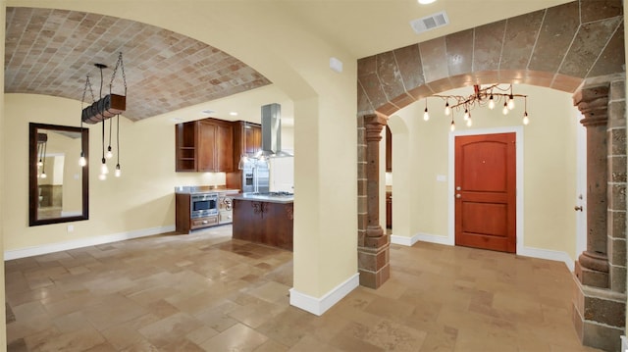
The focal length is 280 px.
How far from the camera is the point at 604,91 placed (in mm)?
2107

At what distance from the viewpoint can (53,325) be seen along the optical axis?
255cm

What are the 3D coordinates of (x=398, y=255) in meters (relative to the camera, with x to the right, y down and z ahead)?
(1.41, 1.32, 4.60)

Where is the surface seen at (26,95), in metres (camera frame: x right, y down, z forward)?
(-4.83, -1.35, 4.68)

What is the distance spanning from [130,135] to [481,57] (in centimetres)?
644

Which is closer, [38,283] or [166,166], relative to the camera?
[38,283]

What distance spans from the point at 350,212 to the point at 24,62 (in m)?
4.29

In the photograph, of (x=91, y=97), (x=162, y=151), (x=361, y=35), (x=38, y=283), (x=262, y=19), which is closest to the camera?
(x=262, y=19)

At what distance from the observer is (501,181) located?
4.76 meters

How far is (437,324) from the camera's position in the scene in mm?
2520

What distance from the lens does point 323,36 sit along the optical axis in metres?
2.77

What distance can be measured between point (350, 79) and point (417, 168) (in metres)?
2.95

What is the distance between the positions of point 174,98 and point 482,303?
508cm

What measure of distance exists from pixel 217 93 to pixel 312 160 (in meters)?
2.30

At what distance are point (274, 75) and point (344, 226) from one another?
5.77 feet

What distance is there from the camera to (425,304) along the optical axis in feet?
9.49

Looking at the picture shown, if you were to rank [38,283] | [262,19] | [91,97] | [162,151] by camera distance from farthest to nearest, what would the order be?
[162,151] > [91,97] > [38,283] > [262,19]

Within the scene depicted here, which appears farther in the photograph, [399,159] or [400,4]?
[399,159]

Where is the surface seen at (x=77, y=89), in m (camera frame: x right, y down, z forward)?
(-3.82, -1.39, 4.48)

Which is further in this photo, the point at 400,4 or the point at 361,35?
the point at 361,35

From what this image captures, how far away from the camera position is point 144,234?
6.17m

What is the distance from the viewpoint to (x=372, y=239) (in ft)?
11.0

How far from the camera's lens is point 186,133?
686 centimetres
